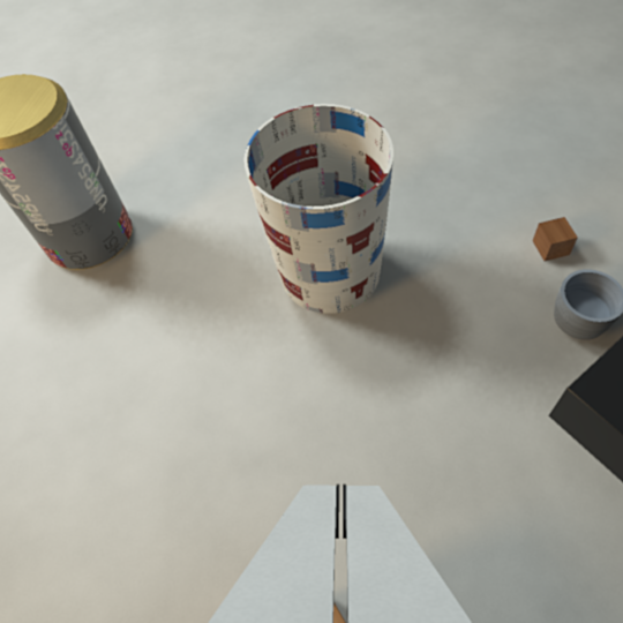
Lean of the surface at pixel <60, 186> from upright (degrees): 0
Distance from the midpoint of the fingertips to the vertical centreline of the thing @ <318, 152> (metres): 0.21
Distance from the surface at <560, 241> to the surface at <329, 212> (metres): 0.18
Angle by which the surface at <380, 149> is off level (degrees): 88
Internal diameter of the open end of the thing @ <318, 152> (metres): 0.08
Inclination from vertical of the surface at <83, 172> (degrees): 0
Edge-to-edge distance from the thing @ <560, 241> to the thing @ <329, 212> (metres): 0.11
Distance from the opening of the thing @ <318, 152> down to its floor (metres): 0.11
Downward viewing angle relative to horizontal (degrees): 57
